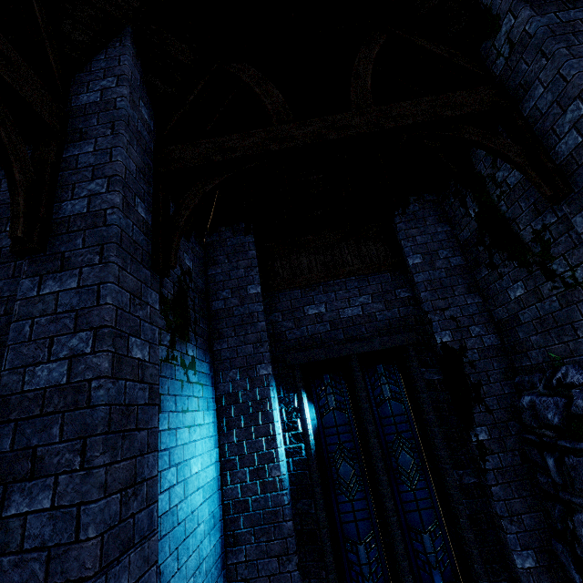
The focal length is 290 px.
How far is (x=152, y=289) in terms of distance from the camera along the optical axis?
2986 mm

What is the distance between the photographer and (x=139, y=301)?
270cm

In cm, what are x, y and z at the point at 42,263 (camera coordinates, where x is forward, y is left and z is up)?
(245, 209, 23)

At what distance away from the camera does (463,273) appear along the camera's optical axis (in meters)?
5.27

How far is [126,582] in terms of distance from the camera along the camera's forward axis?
1.89 meters

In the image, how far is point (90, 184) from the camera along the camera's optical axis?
8.97 ft

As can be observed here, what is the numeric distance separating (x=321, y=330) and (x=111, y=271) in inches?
147

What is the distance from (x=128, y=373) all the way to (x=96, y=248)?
1.09 m

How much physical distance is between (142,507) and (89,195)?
2670 millimetres

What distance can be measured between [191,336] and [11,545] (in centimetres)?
294

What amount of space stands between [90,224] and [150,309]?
2.98 feet

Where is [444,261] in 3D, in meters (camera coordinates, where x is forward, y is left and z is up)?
(5.38, -2.83, 0.55)

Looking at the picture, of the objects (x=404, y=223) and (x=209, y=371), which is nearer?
(x=209, y=371)

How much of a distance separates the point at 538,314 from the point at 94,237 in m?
5.44

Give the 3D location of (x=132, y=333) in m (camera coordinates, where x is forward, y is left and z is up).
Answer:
(2.49, 1.36, -0.36)

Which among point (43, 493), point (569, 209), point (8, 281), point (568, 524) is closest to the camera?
point (43, 493)

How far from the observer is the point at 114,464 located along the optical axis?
200 cm

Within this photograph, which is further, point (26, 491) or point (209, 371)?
point (209, 371)

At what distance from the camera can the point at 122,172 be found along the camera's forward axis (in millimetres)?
2816

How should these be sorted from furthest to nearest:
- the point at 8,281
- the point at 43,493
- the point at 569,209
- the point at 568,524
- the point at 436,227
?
the point at 436,227 > the point at 568,524 > the point at 569,209 > the point at 8,281 > the point at 43,493

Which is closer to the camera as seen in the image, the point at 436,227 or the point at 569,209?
the point at 569,209

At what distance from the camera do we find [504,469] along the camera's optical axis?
4.16 metres

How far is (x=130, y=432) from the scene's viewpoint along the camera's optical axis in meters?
2.23
